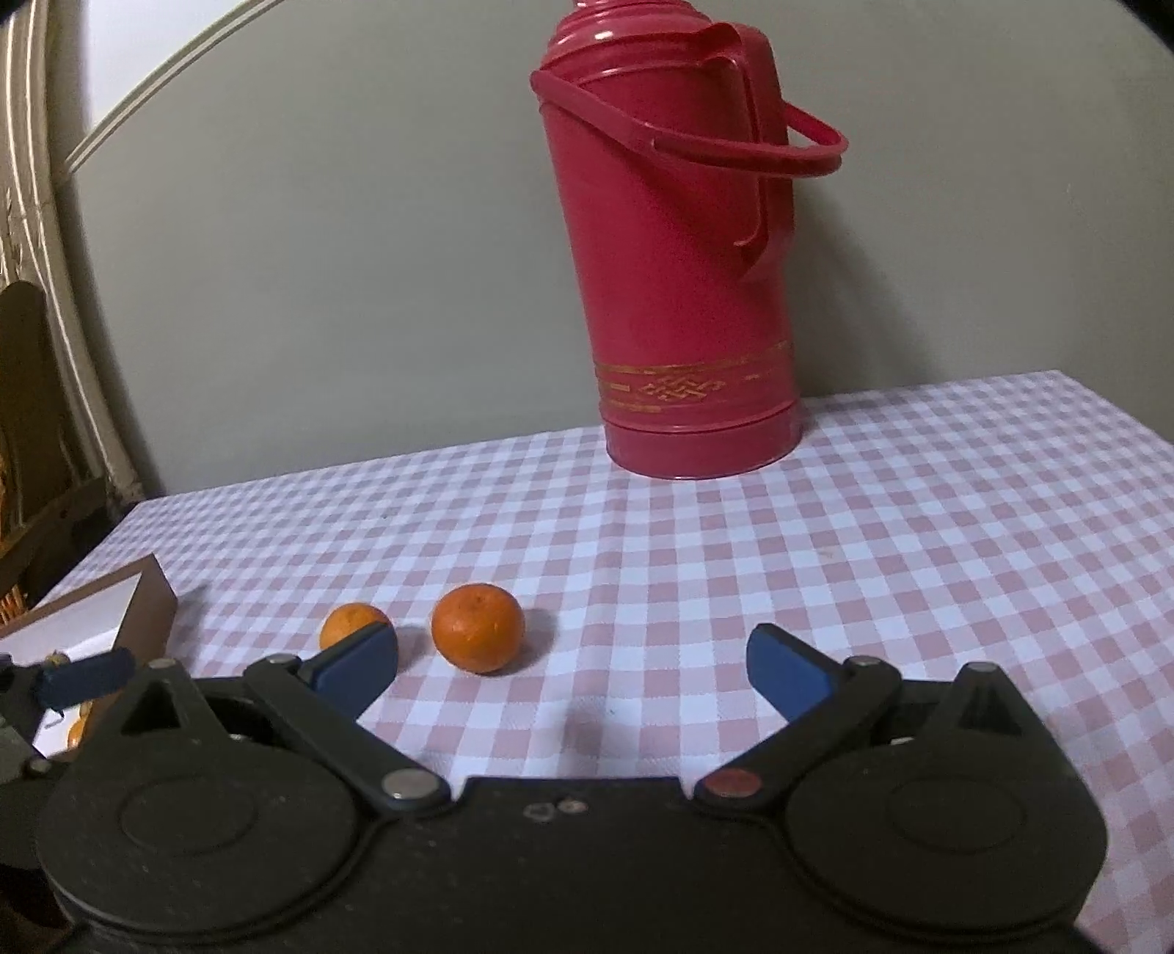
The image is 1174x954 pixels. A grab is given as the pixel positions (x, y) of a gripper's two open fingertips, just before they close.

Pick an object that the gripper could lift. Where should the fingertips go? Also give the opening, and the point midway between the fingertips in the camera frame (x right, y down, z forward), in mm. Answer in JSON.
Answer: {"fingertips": [[442, 704], [528, 595]], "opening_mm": 76, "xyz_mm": [-39, 68, 244]}

